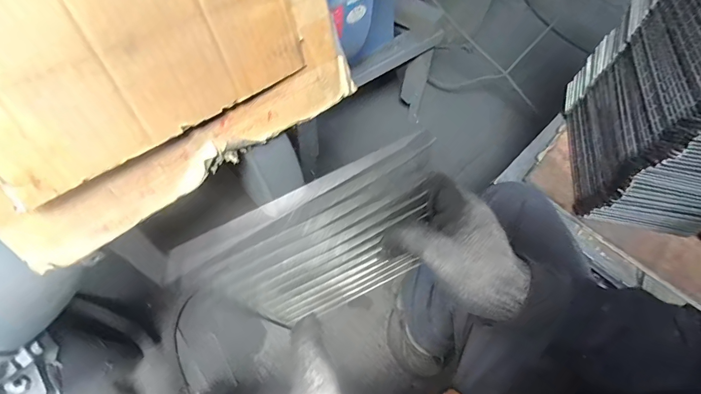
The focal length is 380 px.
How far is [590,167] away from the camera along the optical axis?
2.099 ft

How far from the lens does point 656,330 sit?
1.149ft

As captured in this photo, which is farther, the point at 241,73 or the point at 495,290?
the point at 241,73

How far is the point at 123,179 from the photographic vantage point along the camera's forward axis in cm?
35.2

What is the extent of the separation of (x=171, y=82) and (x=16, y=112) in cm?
10.8

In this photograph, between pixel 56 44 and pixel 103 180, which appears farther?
pixel 103 180

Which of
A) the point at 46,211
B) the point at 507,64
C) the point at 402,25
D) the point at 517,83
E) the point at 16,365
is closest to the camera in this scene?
the point at 46,211

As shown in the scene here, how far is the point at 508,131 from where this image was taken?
4.535 feet

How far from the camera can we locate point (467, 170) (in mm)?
1612

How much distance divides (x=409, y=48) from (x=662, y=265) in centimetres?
78.1

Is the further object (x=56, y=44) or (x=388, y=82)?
(x=388, y=82)

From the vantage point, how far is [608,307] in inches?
14.12

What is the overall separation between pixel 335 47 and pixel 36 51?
0.885 ft

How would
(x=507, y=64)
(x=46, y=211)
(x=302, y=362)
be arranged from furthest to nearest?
(x=507, y=64)
(x=46, y=211)
(x=302, y=362)

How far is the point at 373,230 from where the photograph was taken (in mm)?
325

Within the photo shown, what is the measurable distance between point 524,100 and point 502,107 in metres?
0.10

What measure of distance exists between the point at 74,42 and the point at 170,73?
0.220 feet

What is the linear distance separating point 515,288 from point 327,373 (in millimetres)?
174

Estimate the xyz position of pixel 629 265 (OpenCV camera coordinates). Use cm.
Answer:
(45.5, 11.2, 62.7)

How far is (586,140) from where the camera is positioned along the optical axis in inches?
26.12

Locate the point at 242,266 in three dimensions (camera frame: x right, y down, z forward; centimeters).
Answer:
(-8.0, 5.1, 28.4)

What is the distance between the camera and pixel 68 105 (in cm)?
28.9

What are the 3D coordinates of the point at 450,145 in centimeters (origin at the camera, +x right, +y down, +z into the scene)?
(41.0, -21.1, 157.5)
